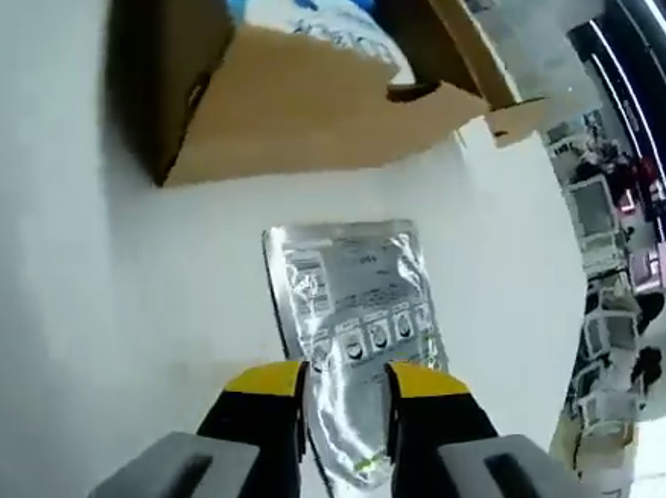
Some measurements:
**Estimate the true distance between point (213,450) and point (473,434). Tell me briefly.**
distance from point (213,450) to point (473,434) is roughly 6.1cm

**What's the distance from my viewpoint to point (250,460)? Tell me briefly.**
The range from the camera to point (250,460) is 6.0cm.

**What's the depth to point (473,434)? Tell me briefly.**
The range from the camera to point (473,434) is 6.4cm.

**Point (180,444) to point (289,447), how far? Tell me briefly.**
A string stretched from point (180,444) to point (289,447) would measure 2.8cm.

